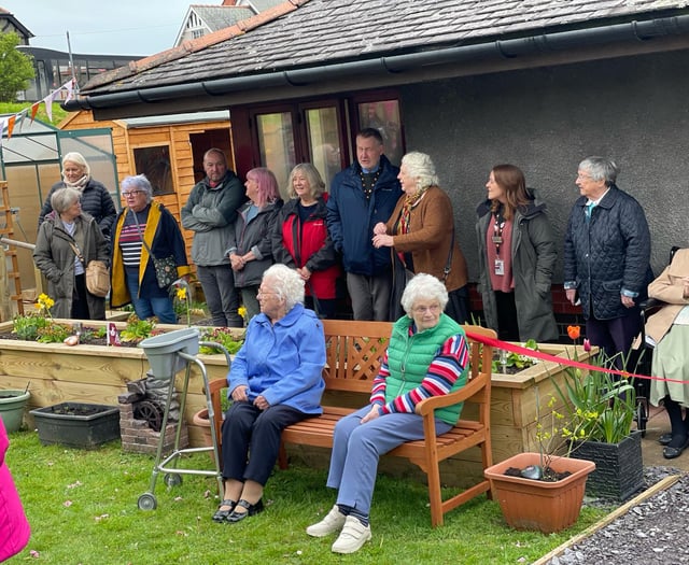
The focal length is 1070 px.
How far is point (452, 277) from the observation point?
7.93 metres

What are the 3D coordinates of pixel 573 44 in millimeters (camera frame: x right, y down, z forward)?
(1408, -1465, 6566)

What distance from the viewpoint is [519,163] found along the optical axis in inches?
320

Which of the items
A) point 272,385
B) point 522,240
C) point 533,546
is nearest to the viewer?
point 533,546

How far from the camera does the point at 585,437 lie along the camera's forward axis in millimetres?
5824

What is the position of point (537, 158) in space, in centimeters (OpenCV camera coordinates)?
(145, -93, 802)

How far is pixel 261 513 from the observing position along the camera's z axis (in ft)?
20.0

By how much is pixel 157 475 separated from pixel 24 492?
0.90m

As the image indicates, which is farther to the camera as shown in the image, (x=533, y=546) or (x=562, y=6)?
(x=562, y=6)

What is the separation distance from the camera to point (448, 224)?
7.74m

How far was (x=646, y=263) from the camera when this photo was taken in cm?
675

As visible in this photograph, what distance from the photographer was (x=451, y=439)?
18.8 feet

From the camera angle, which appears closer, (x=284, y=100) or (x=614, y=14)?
(x=614, y=14)

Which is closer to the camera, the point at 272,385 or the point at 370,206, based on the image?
the point at 272,385

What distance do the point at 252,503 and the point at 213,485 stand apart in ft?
2.08

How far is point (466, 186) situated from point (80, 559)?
434 cm

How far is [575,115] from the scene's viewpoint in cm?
777

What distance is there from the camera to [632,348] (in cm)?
667

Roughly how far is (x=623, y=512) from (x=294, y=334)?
83.3 inches

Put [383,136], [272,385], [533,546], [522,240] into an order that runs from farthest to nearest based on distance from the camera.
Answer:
[383,136] → [522,240] → [272,385] → [533,546]

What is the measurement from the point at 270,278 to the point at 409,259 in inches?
73.8

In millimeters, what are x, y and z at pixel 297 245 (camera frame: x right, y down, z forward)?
(-369, -289, 8414)

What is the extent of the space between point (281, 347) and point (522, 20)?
2666 millimetres
